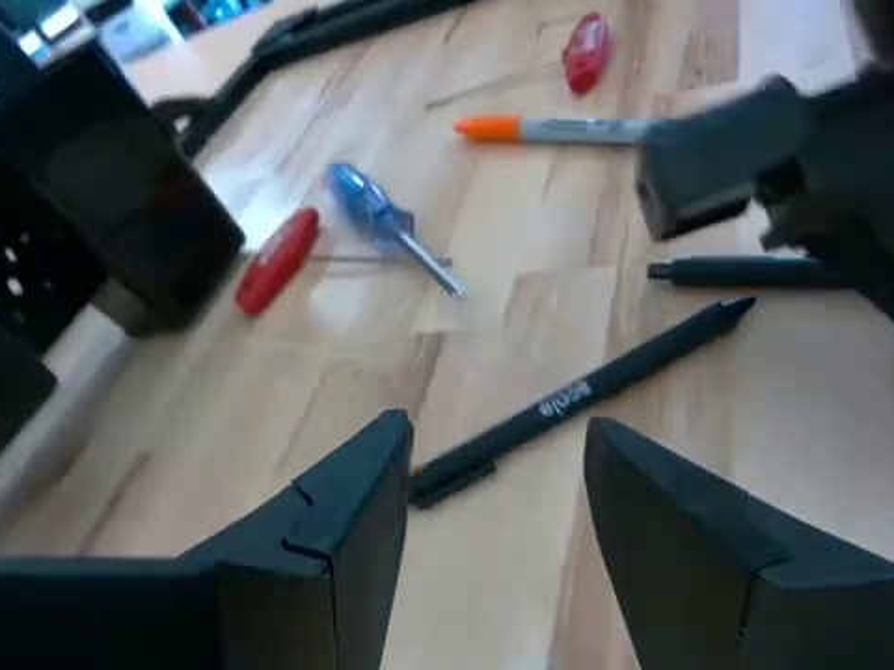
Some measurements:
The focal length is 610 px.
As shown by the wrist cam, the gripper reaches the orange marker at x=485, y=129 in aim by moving up.
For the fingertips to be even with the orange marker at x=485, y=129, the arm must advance 27 centimetres.
